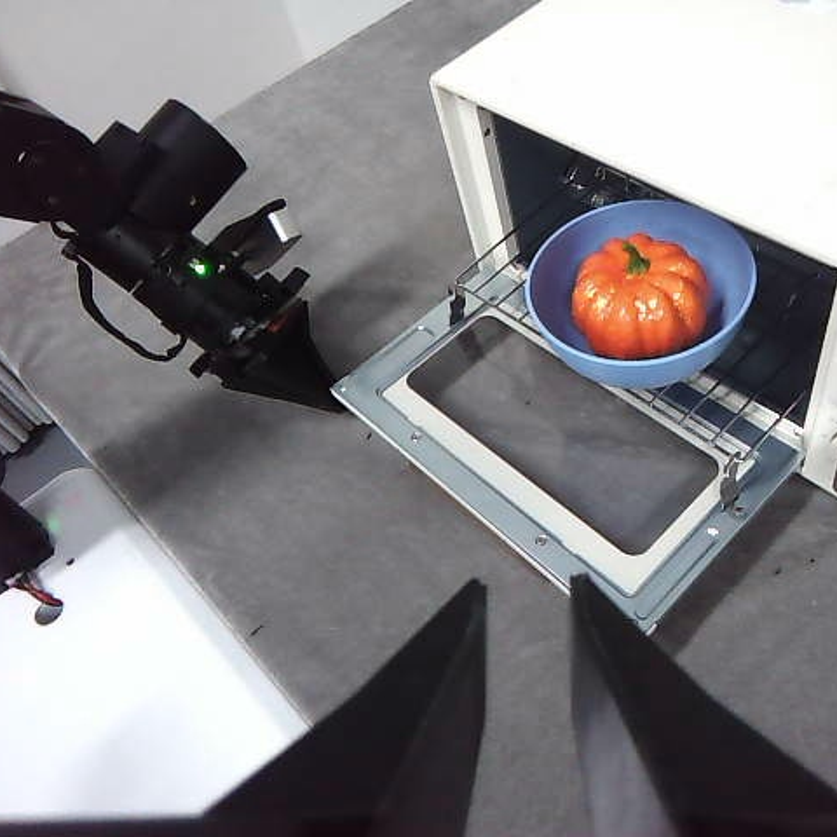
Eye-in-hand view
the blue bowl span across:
5.0in
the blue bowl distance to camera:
18.8in
